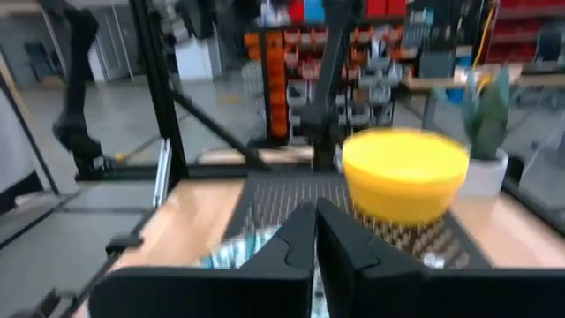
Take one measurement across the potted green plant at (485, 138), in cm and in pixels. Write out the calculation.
Real size ≈ 22.3 cm
Opposite edges: (485, 196), (486, 84)
Size in the image = √((486 - 485)² + (196 - 84)²) = 112 px
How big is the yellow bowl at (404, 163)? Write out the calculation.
Real size ≈ 10.6 cm
Opposite edges: (345, 177), (464, 177)
Size in the image = 464 - 345 = 119 px
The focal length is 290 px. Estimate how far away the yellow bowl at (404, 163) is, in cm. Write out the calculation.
Distance = focal length × real size / size in the image = 290 × 10.6 / 119 = 25.8 cm
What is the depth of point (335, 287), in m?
0.08
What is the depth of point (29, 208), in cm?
217.6
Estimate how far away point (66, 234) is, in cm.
186.0
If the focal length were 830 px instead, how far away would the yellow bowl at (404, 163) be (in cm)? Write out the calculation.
Distance = focal length × real size / size in the image = 830 × 10.6 / 119 = 73.9 cm
